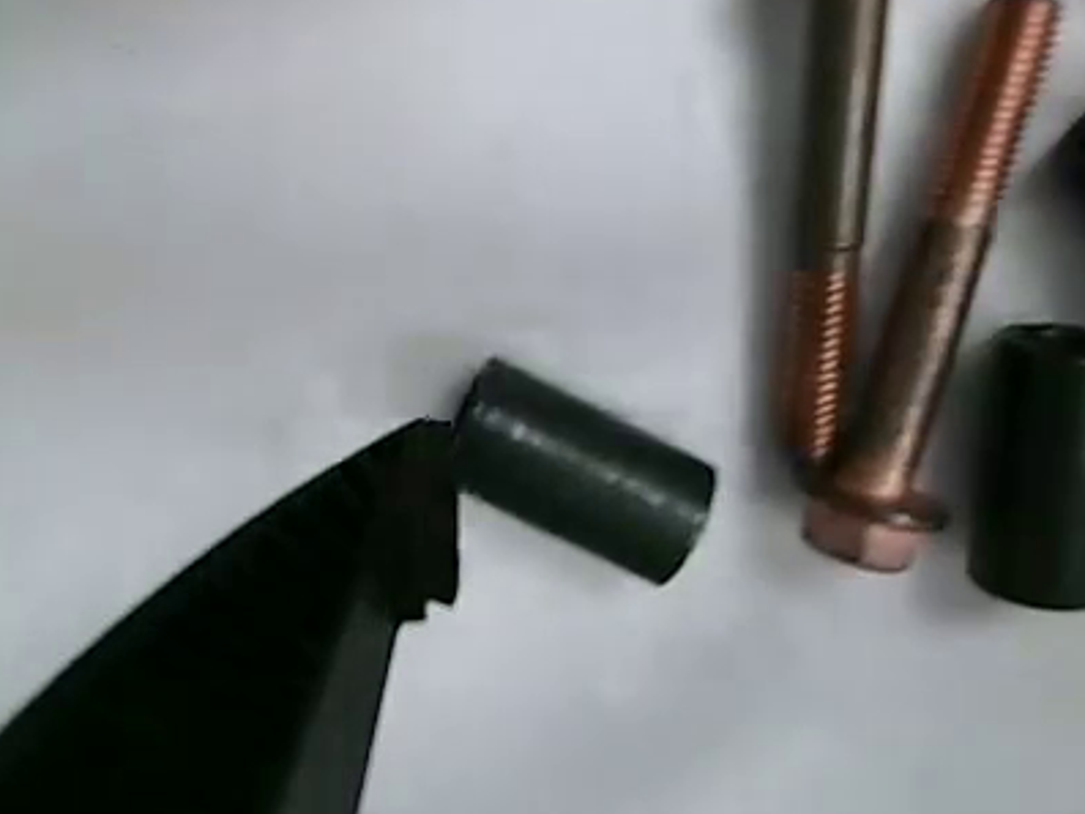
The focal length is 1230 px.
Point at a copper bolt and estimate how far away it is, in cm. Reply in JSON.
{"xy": [873, 517], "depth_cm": 16.0}
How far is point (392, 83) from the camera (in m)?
0.166
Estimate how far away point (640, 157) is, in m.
0.167
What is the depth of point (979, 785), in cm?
18.2
